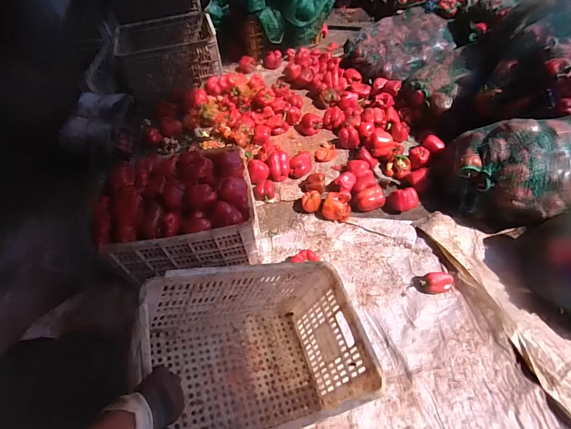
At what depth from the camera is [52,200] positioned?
1.464 m

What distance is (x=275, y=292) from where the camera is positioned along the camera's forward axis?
95.8cm

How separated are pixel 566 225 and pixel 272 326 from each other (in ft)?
3.295

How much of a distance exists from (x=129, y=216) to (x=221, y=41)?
67.85 inches

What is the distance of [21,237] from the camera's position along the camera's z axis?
136.4 centimetres

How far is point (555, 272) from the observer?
3.652ft

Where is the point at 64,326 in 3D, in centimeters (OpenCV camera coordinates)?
(-76.7, 38.9, 114.3)

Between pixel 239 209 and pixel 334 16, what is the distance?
1.994 metres

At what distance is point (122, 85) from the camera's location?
1801 mm

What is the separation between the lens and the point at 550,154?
109.0 cm

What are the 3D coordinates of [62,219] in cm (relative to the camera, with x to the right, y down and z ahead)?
(-96.5, 2.3, 142.6)

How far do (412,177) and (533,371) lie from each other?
0.770m

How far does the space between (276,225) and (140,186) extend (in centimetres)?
53.1

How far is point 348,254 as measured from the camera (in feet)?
4.071

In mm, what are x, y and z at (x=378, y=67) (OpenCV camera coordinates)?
(507, -801, 1801)

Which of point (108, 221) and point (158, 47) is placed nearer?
point (108, 221)

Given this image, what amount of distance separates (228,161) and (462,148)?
2.865 feet

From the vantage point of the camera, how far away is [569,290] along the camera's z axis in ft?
3.504

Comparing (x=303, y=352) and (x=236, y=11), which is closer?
(x=303, y=352)

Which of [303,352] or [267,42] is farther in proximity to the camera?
[267,42]

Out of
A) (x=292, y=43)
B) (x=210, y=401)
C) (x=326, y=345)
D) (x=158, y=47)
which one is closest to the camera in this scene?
(x=210, y=401)

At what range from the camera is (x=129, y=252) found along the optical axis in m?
1.014

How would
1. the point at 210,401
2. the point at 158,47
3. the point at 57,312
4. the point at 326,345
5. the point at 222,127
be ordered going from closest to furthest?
the point at 210,401
the point at 326,345
the point at 57,312
the point at 222,127
the point at 158,47
